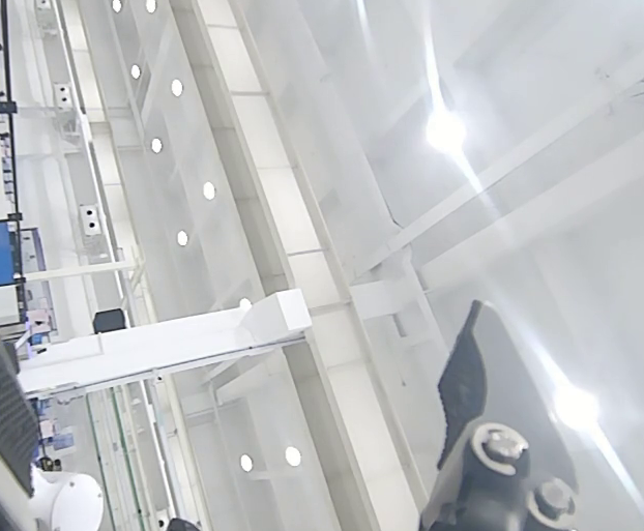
**Which is at a greater distance from the camera, the spot at (x=367, y=234) or the high white girdered ceiling seen at (x=584, y=272)? Reply in plain English.**
Checking the spot at (x=367, y=234) against the high white girdered ceiling seen at (x=584, y=272), the farther from the camera turns out to be the spot at (x=367, y=234).

**Checking: how far is the spot at (x=276, y=466) from my camera right now? Reply in plain English.**
Seen from the camera, the spot at (x=276, y=466) lies at a depth of 30.3 feet.

**Which has the lower depth value, the spot at (x=511, y=212) or the spot at (x=398, y=493)? Reply in plain English.**
Between the spot at (x=511, y=212) and the spot at (x=398, y=493), the one closer to the camera is the spot at (x=511, y=212).

**which is deeper the spot at (x=450, y=166) or the spot at (x=13, y=295)
Reply in plain English.**
From the camera's viewpoint, the farther of the spot at (x=450, y=166) and the spot at (x=13, y=295) is the spot at (x=450, y=166).

**Camera-to-spot at (x=377, y=52) range? Reply in plain English.**
The depth of the spot at (x=377, y=52) is 24.6 feet.

**need distance the spot at (x=398, y=493) to the high white girdered ceiling seen at (x=584, y=272)
Reply in plain English.**
The high white girdered ceiling seen at (x=584, y=272) lies at a distance from the spot at (x=398, y=493) of about 14.3 feet.

